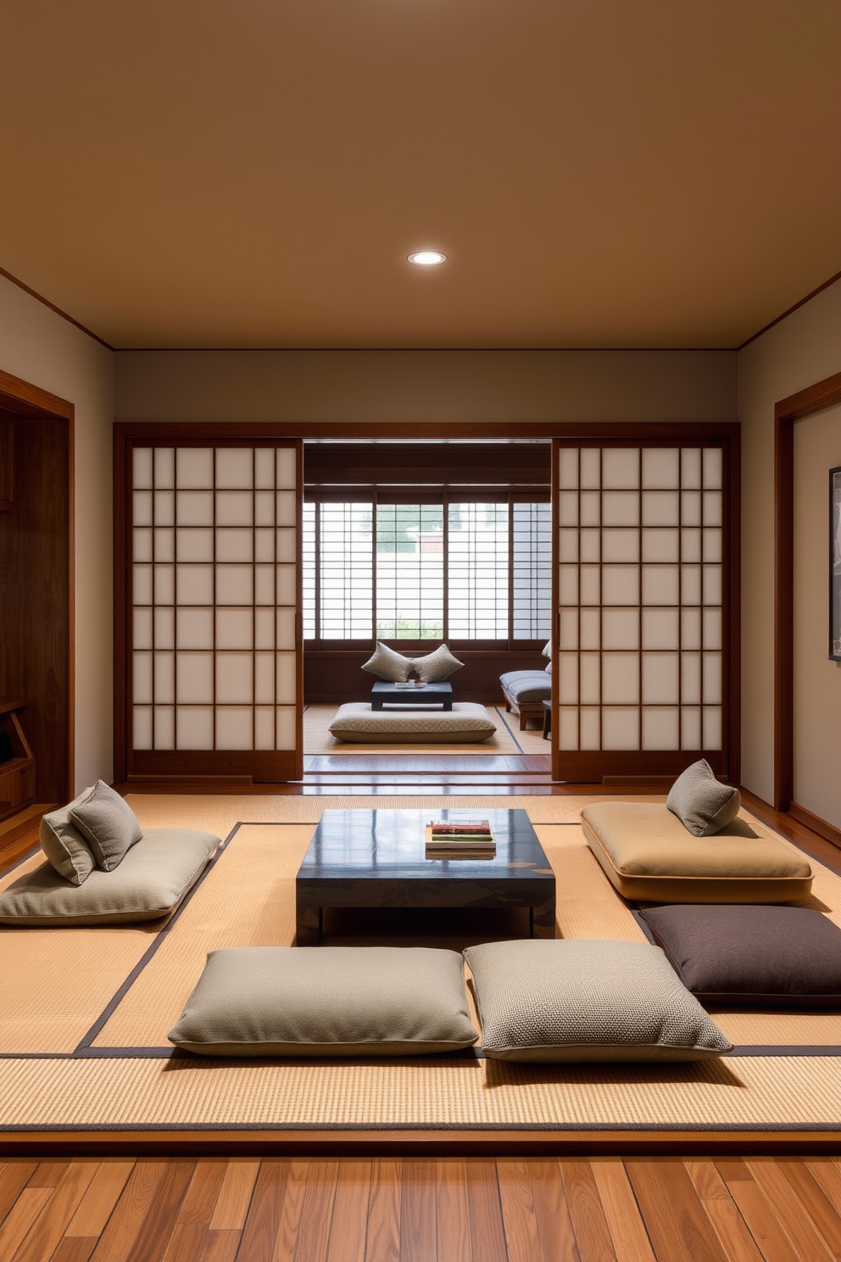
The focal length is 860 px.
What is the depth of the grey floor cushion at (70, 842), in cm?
334.6
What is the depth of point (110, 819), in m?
3.457
